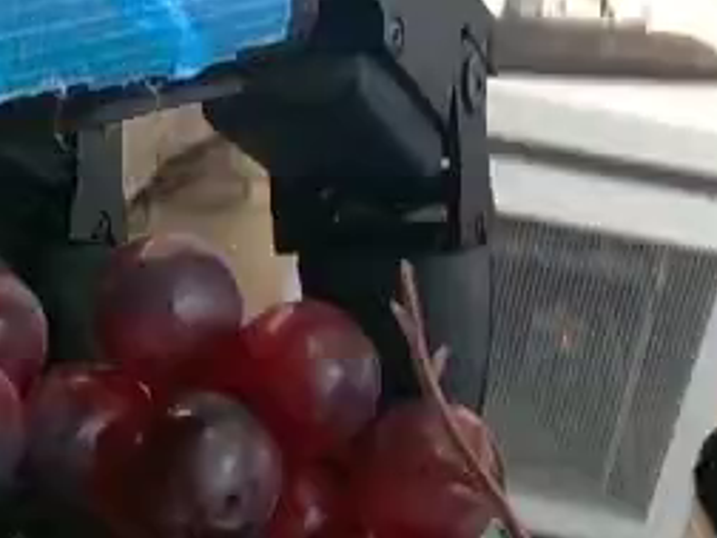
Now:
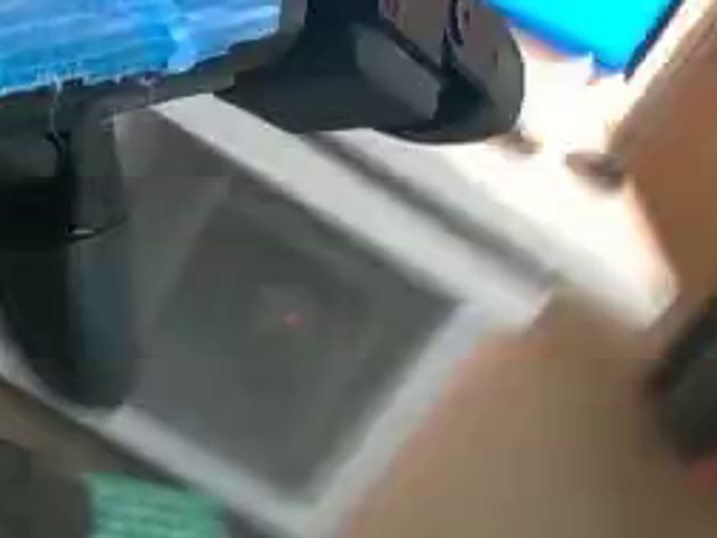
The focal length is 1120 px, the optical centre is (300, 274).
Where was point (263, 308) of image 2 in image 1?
[528, 336]
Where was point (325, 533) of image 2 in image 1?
[667, 537]
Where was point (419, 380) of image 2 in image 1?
[713, 354]
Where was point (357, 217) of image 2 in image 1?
[581, 213]
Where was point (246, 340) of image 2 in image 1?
[522, 372]
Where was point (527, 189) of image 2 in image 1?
out of view
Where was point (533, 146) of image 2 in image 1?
out of view
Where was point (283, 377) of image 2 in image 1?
[573, 397]
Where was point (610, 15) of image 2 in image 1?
out of view
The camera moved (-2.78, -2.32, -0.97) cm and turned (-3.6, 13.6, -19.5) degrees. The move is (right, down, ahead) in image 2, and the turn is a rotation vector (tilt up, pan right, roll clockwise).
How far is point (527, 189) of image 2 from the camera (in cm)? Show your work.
Same point in image 1: out of view, so can't triangulate
Depth ~ 129.3 cm
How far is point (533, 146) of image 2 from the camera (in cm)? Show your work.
Same point in image 1: out of view, so can't triangulate
Depth ~ 146.3 cm
